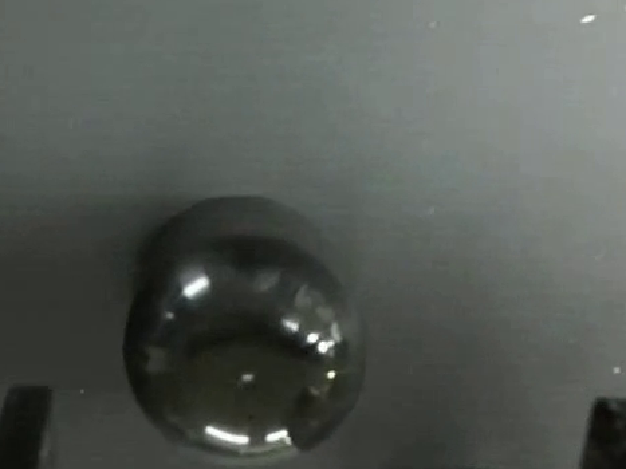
Report the depth value at the spot at (x=424, y=102). Answer: about 23.6 cm
Find the depth of the spot at (x=433, y=464). Answer: about 26.1 cm
What distance is the spot at (x=229, y=204) from the camera at? Answer: about 23.5 cm
What depth does the camera see the spot at (x=575, y=186) at? Answer: about 24.5 cm
The spot at (x=15, y=275) — depth? Answer: about 23.6 cm
need distance the spot at (x=15, y=275) to the spot at (x=229, y=204) Answer: about 5.6 cm
